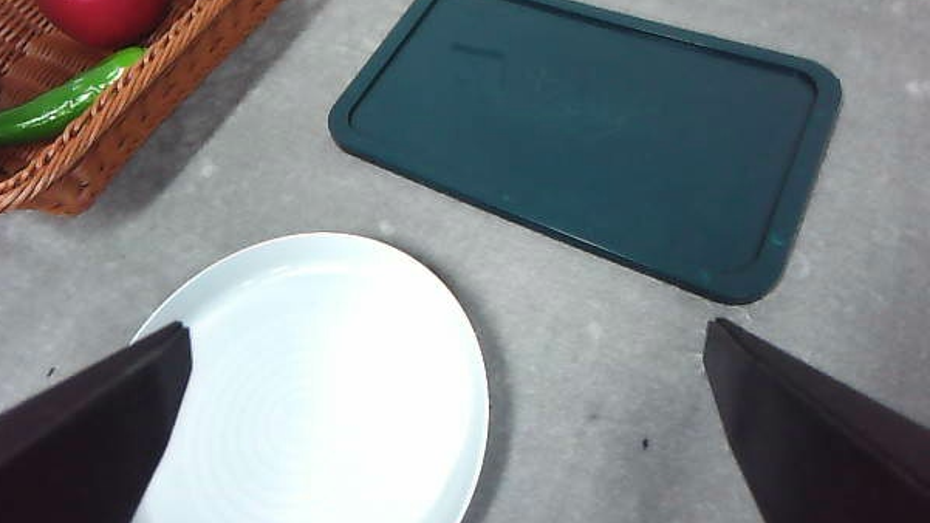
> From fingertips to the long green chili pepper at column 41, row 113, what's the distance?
38.9 centimeters
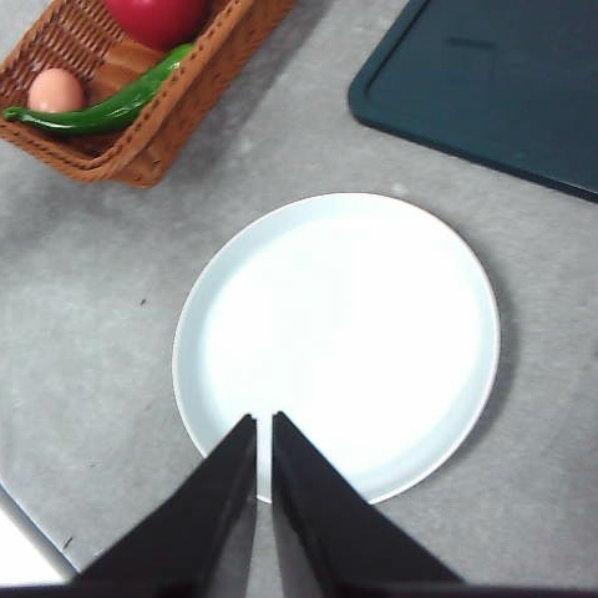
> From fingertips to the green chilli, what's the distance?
37.3 centimeters
